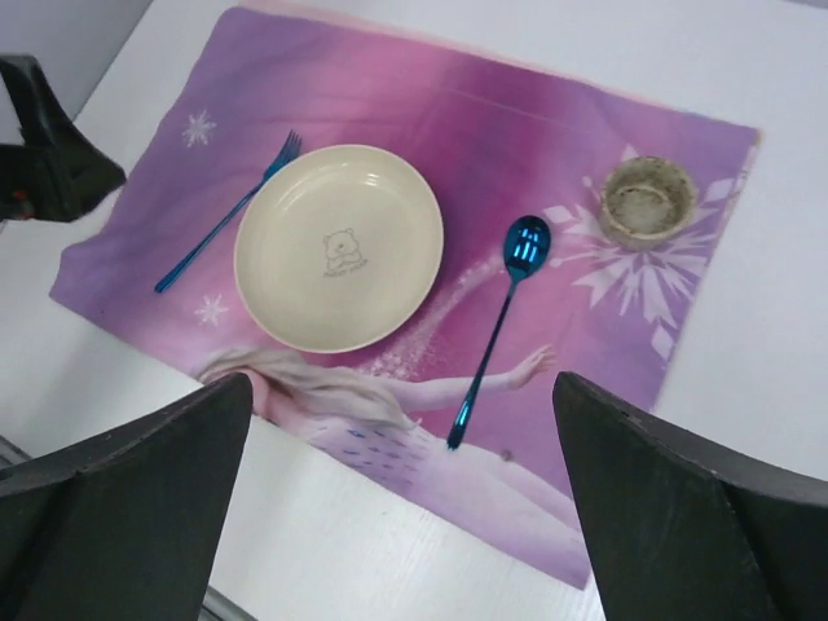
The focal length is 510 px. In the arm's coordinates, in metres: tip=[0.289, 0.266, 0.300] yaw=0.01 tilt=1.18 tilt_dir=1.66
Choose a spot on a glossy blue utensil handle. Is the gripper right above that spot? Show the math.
Glossy blue utensil handle: at (458, 430)
Spot straight below the gripper: (469, 441)
Offset right in the image ≈ -0.008 m
Offset up in the image ≈ 0.009 m
Image right, in the arm's axes = (cos(yaw), sin(yaw)) = (cos(0.01), sin(0.01)) = (1.000, 0.010)
Image up, in the arm's axes = (-sin(yaw), cos(yaw)) = (-0.010, 1.000)
Move = offset right × image right + offset up × image up = -0.008 × (1.000, 0.010) + 0.009 × (-0.010, 1.000) = (-0.008, 0.009) m
Goal = tip + move = (0.289, 0.266) + (-0.008, 0.009) = (0.281, 0.275) m
Distance to move = √((-0.008)² + 0.009²) = 0.012 m
Lined up (within 0.02 m)? 0.012 < 0.02, so yes
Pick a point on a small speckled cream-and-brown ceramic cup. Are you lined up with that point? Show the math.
Small speckled cream-and-brown ceramic cup: at (648, 194)
Spot straight below the gripper: (469, 441)
Offset right in the image ≈ 0.161 m
Offset up in the image ≈ 0.205 m
Image right, in the arm's axes = (cos(yaw), sin(yaw)) = (cos(0.01), sin(0.01)) = (1.000, 0.010)
Image up, in the arm's axes = (-sin(yaw), cos(yaw)) = (-0.010, 1.000)
Move = offset right × image right + offset up × image up = 0.161 × (1.000, 0.010) + 0.205 × (-0.010, 1.000) = (0.159, 0.207) m
Goal = tip + move = (0.289, 0.266) + (0.159, 0.207) = (0.448, 0.473) m
Distance to move = √(0.159² + 0.207²) = 0.261 m
Lined up (within 0.02 m)? 0.261 ≥ 0.02, so no
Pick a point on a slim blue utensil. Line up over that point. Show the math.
Slim blue utensil: at (289, 152)
Spot straight below the gripper: (469, 441)
Offset right in the image ≈ -0.176 m
Offset up in the image ≈ 0.289 m
Image right, in the arm's axes = (cos(yaw), sin(yaw)) = (cos(0.01), sin(0.01)) = (1.000, 0.010)
Image up, in the arm's axes = (-sin(yaw), cos(yaw)) = (-0.010, 1.000)
Move = offset right × image right + offset up × image up = -0.176 × (1.000, 0.010) + 0.289 × (-0.010, 1.000) = (-0.179, 0.287) m
Goal = tip + move = (0.289, 0.266) + (-0.179, 0.287) = (0.110, 0.553) m
Distance to move = √((-0.179)² + 0.287²) = 0.338 m
Already lined up (within 0.02 m)? 0.338 ≥ 0.02, so no
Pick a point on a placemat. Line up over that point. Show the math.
Placemat: at (507, 141)
Spot straight below the gripper: (469, 441)
Offset right in the image ≈ 0.045 m
Offset up in the image ≈ 0.274 m
Image right, in the arm's axes = (cos(yaw), sin(yaw)) = (cos(0.01), sin(0.01)) = (1.000, 0.010)
Image up, in the arm's axes = (-sin(yaw), cos(yaw)) = (-0.010, 1.000)
Move = offset right × image right + offset up × image up = 0.045 × (1.000, 0.010) + 0.274 × (-0.010, 1.000) = (0.042, 0.274) m
Goal = tip + move = (0.289, 0.266) + (0.042, 0.274) = (0.331, 0.540) m
Distance to move = √(0.042² + 0.274²) = 0.277 m
Already lined up (within 0.02 m)? 0.277 ≥ 0.02, so no
